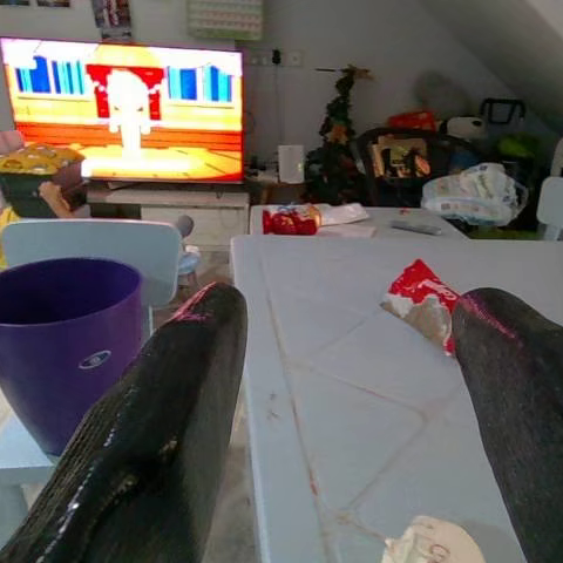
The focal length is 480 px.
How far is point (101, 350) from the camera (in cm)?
78.3
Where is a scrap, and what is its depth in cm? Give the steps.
Location: (432, 547)
Opposite edges: (386, 539), (473, 539)
Apparent span = 473 - 386 = 87 px
Actual span ≈ 4.1 cm
Depth = focal length · actual span / apparent span = 480 · 4.1 / 87 = 22.6 cm
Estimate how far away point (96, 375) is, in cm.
79.4
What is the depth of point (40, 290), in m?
0.900
